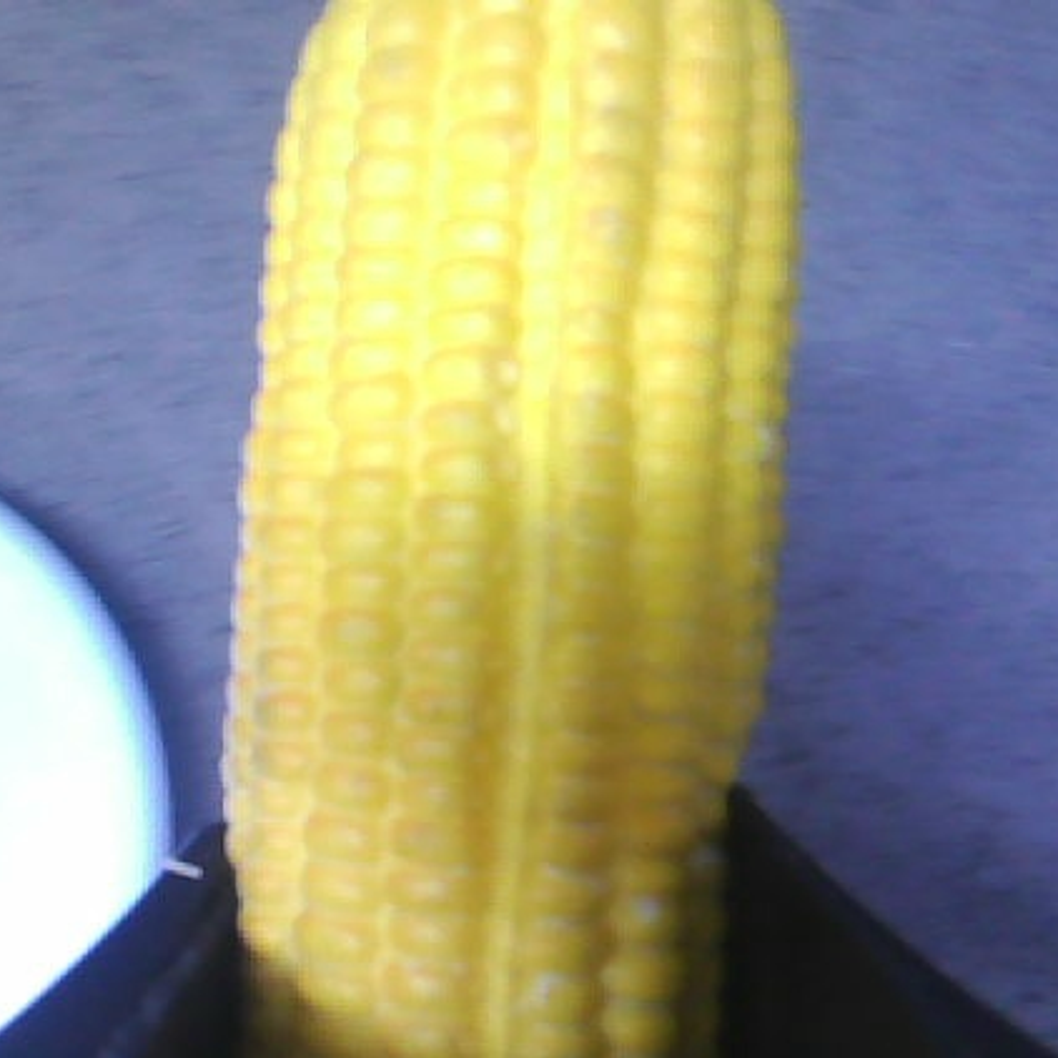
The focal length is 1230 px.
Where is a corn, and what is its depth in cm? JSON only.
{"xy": [510, 495], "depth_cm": 9.1}
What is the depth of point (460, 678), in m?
0.090
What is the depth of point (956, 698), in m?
0.273
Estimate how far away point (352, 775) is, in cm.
9.2
